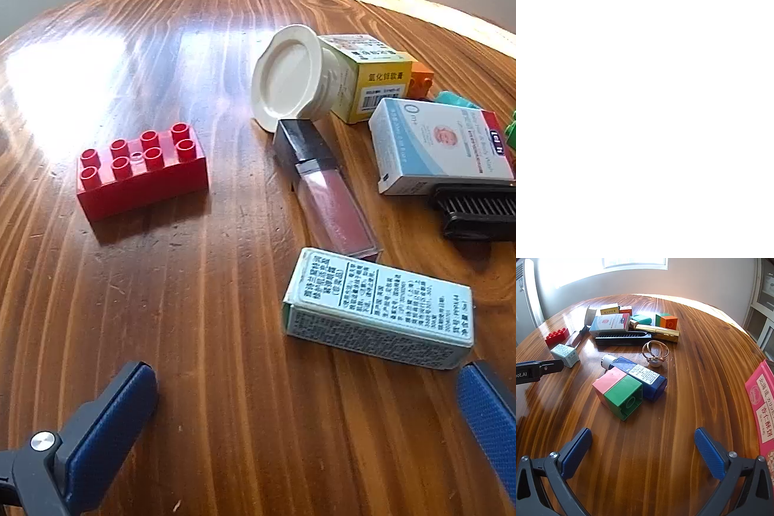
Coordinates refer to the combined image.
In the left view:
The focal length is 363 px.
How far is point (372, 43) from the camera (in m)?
0.210
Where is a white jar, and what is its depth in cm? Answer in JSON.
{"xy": [287, 72], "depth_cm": 19.1}
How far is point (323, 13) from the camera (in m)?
0.391
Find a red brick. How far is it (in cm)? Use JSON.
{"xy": [143, 169], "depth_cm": 15.0}
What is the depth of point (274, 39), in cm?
18.8
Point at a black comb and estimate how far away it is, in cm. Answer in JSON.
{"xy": [505, 213], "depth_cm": 16.8}
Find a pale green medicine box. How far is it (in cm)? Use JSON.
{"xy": [379, 316], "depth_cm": 11.3}
